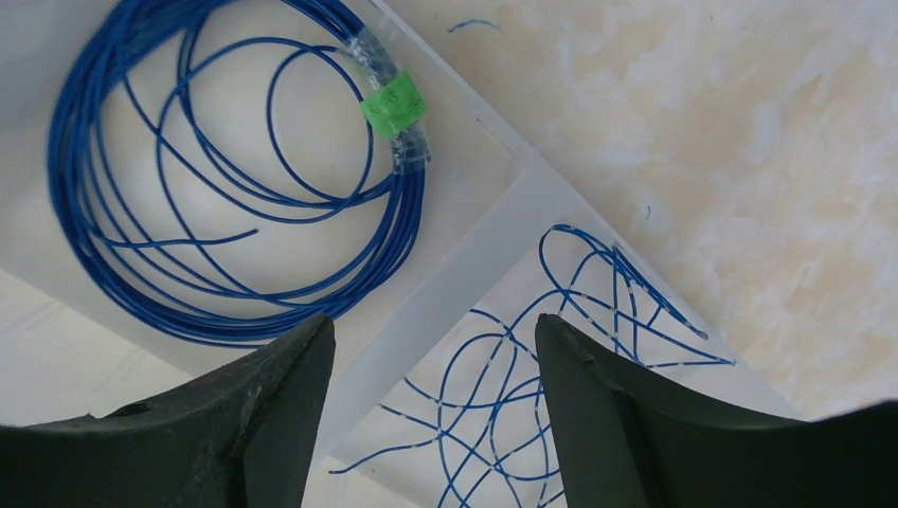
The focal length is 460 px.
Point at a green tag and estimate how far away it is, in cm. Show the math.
Location: (395, 103)
Edge pixels: (372, 124), (417, 91)
Span in the image = √((417 − 372)² + (124 − 91)²) = 56 px
Real span ≈ 1.9 cm
Depth = focal length × real span / span in the image = 460 × 1.9 / 56 = 15.6 cm
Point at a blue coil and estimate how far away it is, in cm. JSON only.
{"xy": [413, 212], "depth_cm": 18.0}
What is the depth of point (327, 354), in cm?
13.8
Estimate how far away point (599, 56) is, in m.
0.175
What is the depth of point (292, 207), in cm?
18.0
